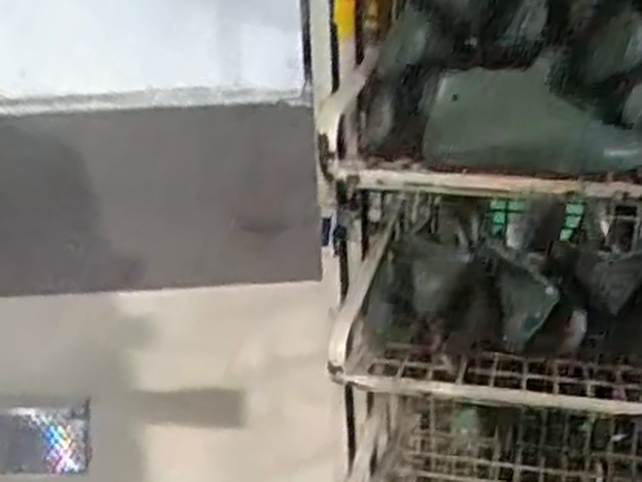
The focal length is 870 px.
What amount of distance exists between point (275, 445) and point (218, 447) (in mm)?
68

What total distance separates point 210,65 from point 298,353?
495 mm

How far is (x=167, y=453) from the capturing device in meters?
1.031

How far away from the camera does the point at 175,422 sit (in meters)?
1.016

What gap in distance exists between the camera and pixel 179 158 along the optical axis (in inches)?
37.60

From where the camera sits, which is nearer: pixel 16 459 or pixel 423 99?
pixel 16 459

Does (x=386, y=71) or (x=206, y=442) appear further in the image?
(x=206, y=442)

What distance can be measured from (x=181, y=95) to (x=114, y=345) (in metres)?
0.283

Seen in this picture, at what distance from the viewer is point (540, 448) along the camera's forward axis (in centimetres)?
119.8

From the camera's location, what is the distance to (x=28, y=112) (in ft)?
2.844

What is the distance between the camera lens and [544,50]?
782 millimetres

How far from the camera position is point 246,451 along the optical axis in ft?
3.430

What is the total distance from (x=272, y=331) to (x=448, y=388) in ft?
0.755

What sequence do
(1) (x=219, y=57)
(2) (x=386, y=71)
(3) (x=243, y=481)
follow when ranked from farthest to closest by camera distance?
(1) (x=219, y=57) > (3) (x=243, y=481) > (2) (x=386, y=71)

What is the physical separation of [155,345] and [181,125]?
0.244 metres

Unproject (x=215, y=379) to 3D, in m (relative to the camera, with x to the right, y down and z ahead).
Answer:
(-0.121, 0.158, 0.997)

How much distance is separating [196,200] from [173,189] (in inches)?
1.26

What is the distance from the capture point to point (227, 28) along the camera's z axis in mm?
1163

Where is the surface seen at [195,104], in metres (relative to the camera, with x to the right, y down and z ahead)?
(-0.129, -0.141, 0.899)

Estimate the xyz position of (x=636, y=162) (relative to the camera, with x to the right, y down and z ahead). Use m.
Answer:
(0.269, -0.066, 0.734)

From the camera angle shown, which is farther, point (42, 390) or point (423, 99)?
point (42, 390)

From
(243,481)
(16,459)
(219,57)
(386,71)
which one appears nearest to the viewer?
(16,459)

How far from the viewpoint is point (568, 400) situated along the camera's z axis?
0.817 meters
